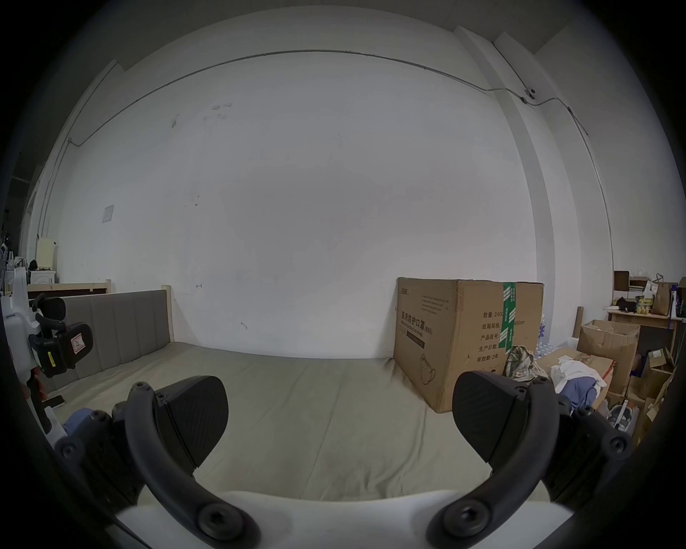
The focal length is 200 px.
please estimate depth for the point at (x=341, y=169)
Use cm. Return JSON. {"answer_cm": 117.8}
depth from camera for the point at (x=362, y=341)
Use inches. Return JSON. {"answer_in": 46.6}
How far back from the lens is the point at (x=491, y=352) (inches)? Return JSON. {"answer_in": 23.4}
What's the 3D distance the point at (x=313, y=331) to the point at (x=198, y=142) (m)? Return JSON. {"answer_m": 1.676}
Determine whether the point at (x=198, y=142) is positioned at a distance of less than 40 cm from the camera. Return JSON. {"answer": false}
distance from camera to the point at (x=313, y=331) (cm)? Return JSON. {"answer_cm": 116.3}
